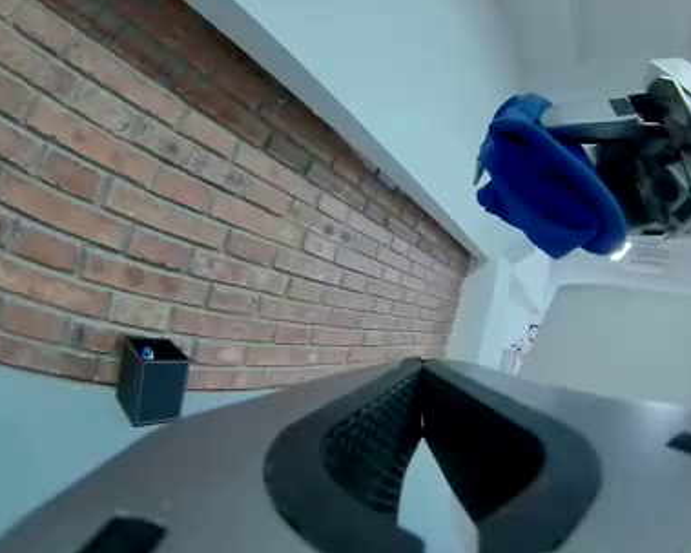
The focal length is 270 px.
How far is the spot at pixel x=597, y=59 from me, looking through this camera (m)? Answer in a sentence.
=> The z-distance from the camera to the spot at pixel x=597, y=59 is 1.154 metres.
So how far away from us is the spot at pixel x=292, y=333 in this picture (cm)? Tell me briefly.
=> The depth of the spot at pixel x=292, y=333 is 75.8 centimetres.
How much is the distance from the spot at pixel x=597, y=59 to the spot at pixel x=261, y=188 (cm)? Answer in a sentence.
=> The 3D distance between the spot at pixel x=597, y=59 and the spot at pixel x=261, y=188 comes to 267.8 centimetres.
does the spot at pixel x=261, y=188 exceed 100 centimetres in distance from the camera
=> no
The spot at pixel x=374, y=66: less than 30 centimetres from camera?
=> no
